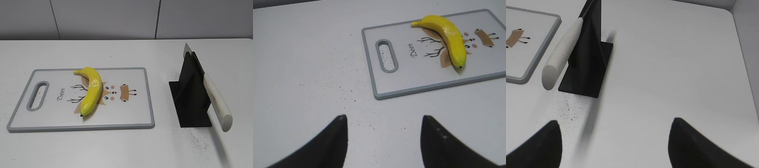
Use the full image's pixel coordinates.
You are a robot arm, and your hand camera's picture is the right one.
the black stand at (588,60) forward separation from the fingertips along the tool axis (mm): 292
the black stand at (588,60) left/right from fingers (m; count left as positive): +0.05
